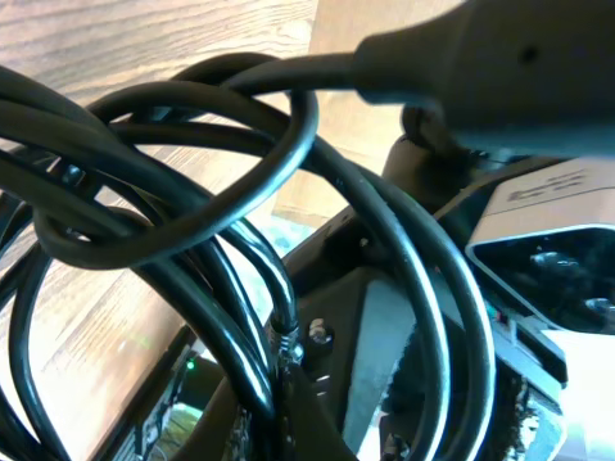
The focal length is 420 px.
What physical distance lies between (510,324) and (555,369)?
1.14 inches

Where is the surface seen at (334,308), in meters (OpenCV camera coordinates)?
(0.008, 0.023, 0.126)

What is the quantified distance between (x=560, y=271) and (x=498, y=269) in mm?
16

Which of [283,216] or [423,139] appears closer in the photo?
[423,139]

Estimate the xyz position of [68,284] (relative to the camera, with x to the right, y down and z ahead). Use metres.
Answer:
(-0.161, 0.037, 0.268)

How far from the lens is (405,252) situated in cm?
8.9

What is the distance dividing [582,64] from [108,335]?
0.38m

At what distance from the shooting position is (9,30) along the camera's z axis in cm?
16.9

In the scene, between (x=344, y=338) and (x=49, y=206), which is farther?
(x=344, y=338)

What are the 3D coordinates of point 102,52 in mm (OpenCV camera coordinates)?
(-120, -104, 233)

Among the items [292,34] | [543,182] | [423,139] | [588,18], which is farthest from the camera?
[292,34]

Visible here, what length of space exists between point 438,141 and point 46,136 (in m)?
0.15

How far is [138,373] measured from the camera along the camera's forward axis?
0.44 metres

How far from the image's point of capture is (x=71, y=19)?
0.20m

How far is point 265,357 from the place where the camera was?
0.08 meters

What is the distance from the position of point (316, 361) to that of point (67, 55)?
0.20 meters

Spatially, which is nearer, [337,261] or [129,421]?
[337,261]

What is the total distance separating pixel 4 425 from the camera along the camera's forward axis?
0.10 metres

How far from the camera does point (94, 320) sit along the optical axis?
1.043 ft

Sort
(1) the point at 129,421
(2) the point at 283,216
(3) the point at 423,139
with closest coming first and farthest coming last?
(3) the point at 423,139 < (1) the point at 129,421 < (2) the point at 283,216

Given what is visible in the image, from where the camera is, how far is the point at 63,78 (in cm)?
20.9

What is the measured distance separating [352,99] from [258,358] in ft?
2.77

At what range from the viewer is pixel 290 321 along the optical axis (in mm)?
93
